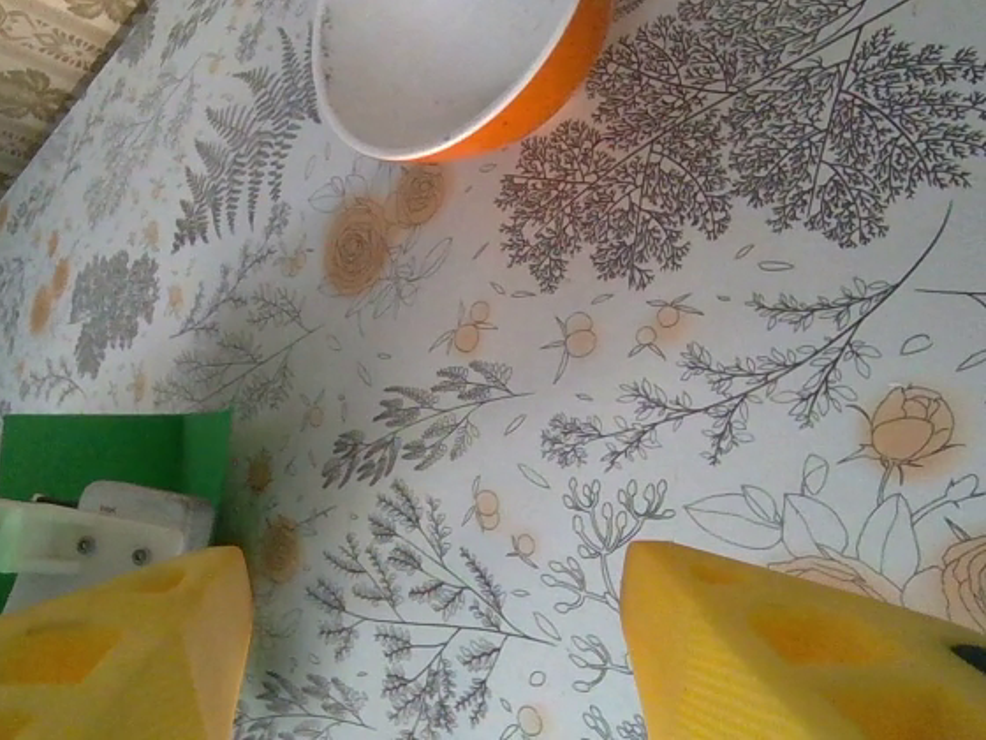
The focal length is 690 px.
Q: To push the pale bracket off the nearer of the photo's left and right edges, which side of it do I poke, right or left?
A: Right.
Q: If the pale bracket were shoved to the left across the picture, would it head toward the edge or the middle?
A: The edge.
